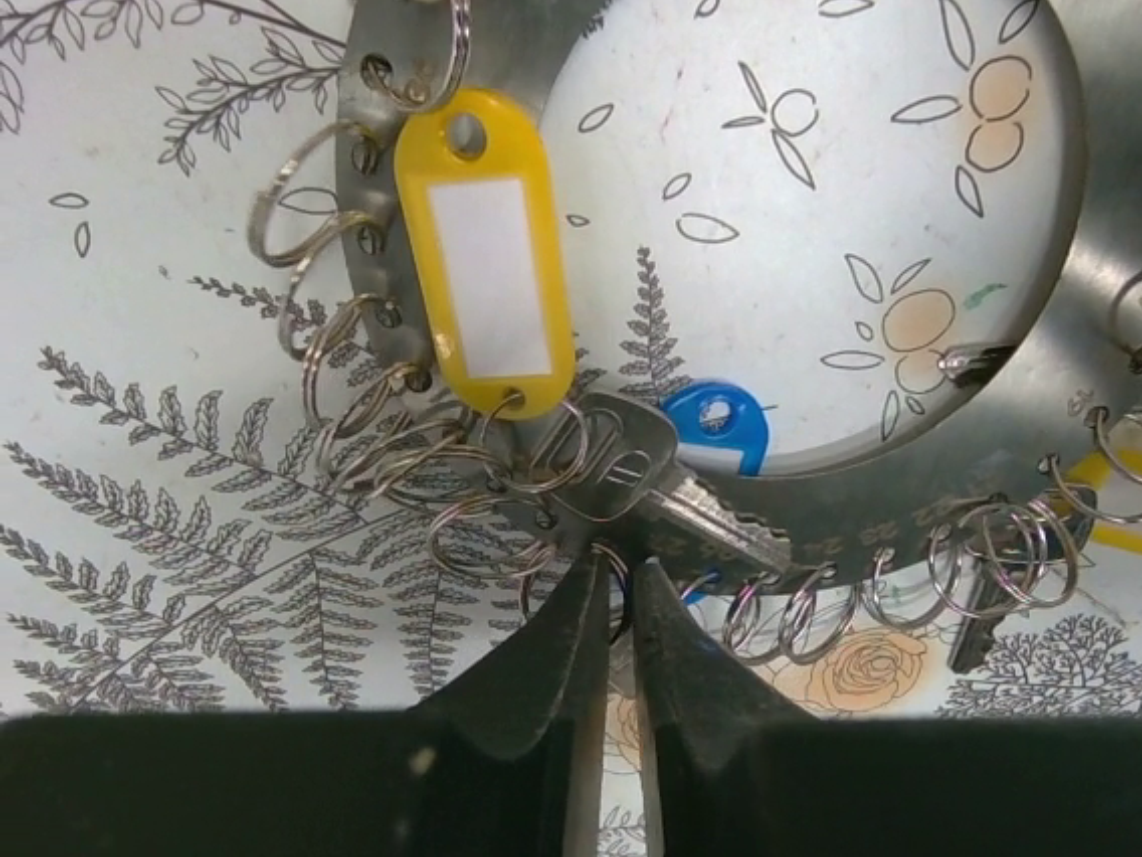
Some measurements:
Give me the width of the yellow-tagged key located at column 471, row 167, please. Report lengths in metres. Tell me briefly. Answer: It measures about 0.020 m.
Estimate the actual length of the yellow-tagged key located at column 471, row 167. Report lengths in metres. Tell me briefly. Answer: Maybe 0.047 m.
